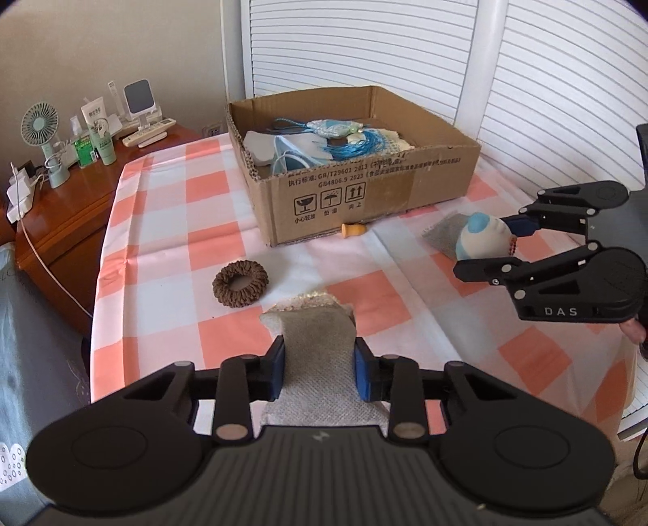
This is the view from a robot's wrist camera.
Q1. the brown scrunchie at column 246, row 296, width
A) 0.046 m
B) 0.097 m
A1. A)

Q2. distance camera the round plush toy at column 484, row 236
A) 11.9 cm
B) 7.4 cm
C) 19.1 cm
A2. C)

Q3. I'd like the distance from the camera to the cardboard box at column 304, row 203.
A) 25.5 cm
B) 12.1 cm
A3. A)

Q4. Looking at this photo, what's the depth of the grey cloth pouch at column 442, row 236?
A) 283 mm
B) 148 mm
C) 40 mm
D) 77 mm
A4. A)

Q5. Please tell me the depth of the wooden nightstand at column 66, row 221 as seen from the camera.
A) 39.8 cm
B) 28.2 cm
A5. A)

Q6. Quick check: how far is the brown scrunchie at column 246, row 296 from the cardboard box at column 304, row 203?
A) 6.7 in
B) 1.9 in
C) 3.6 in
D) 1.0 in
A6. C)

